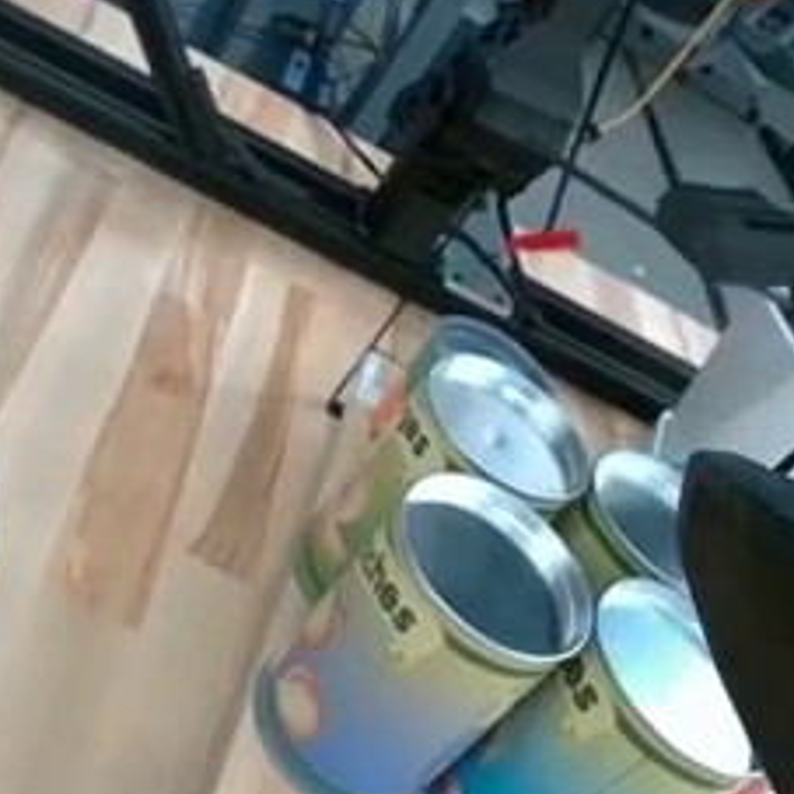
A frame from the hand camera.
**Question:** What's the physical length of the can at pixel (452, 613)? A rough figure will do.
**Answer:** approximately 11 cm

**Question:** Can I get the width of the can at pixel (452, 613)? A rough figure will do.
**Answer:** approximately 6 cm

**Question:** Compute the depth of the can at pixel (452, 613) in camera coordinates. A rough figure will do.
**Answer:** approximately 32 cm

